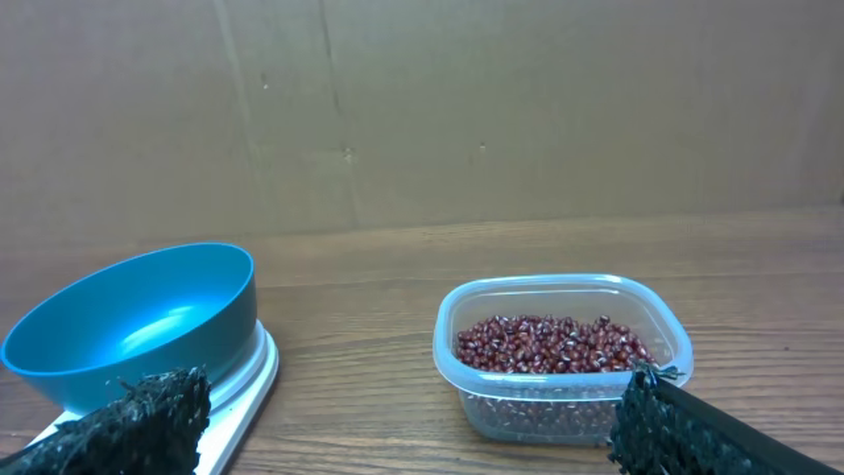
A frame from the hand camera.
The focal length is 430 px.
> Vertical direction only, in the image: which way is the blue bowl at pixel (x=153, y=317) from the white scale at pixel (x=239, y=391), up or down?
up
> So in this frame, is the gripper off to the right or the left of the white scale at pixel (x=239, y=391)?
right
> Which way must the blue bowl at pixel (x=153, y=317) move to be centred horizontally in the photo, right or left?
right
